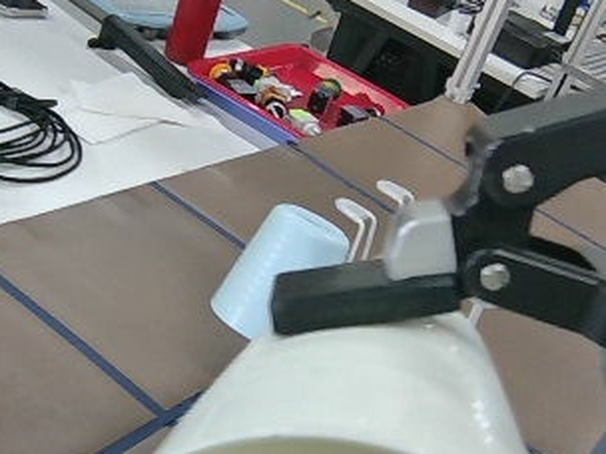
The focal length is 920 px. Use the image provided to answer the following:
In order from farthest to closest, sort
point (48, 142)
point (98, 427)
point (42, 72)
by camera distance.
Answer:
point (42, 72)
point (48, 142)
point (98, 427)

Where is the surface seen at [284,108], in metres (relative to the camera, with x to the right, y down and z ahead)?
(-0.027, -0.168, 1.305)

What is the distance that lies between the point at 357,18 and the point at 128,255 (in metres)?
1.569

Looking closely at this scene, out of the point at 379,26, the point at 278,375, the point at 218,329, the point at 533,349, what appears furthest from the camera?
the point at 379,26

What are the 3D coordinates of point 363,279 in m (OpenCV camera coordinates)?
(0.013, 0.011, 0.195)

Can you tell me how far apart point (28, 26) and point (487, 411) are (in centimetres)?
127.9

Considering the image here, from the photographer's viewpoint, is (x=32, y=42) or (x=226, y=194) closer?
(x=226, y=194)

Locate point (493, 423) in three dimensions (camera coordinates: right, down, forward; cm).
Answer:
(3.7, 3.8, 17.9)

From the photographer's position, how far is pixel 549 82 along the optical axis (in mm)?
2038

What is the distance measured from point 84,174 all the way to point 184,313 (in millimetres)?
345

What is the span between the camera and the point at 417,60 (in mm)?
2157

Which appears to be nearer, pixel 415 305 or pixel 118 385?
pixel 415 305

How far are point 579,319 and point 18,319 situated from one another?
0.562 m

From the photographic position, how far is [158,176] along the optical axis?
3.598ft

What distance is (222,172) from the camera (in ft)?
3.244

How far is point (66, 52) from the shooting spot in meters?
1.300

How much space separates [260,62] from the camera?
145.3cm

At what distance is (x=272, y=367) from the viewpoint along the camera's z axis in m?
0.186

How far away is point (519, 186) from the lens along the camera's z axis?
7.11 inches

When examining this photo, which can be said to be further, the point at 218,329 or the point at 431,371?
the point at 218,329

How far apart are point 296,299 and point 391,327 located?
21mm

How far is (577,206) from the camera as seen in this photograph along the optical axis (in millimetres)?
1271

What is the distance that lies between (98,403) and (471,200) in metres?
0.501
